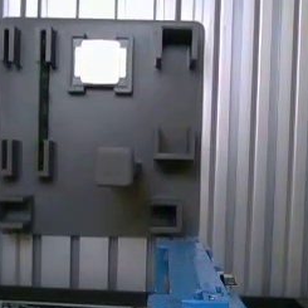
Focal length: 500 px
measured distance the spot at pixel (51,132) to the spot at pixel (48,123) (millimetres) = 9
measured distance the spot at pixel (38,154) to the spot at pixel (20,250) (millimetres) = 101
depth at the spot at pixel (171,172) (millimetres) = 496
